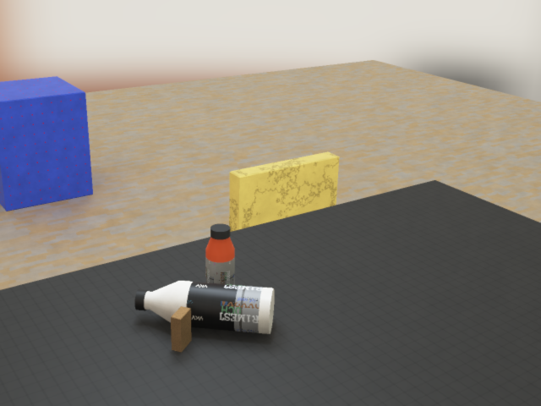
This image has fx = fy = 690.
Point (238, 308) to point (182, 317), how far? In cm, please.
8.2
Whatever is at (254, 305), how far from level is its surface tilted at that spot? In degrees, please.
49
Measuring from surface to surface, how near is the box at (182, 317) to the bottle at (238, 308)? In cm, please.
0.9
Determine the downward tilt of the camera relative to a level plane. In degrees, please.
22
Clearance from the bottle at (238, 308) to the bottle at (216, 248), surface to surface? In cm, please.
3.1
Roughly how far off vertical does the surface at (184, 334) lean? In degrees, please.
0
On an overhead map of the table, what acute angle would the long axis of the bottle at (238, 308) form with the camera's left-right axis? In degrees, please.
7
